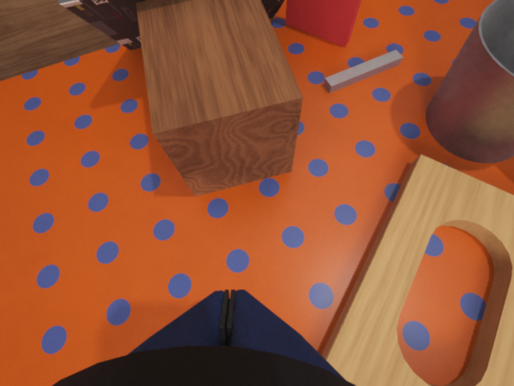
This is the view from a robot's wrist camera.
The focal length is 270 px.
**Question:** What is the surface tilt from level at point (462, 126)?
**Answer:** Approx. 84 degrees.

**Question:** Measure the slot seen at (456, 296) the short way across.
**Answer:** Approx. 4.2 cm.

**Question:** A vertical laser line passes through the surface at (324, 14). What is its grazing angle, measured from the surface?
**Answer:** Approx. 0 degrees.

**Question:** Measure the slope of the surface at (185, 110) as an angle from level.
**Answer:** Approx. 0 degrees.

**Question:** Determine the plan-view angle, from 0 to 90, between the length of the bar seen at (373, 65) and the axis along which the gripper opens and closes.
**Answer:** Approx. 23 degrees.

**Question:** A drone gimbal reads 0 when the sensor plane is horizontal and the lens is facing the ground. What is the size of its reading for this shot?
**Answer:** Approx. 23 degrees.

